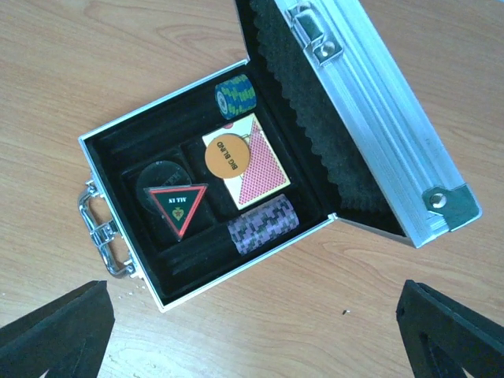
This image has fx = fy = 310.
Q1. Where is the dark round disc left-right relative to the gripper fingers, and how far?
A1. 10.8 cm left

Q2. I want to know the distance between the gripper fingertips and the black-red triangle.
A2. 25.7 cm

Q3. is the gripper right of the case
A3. Nope

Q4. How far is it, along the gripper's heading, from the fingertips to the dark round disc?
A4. 24.7 cm

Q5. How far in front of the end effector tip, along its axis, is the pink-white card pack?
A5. 24.1 cm

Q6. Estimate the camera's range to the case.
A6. 13.3 cm

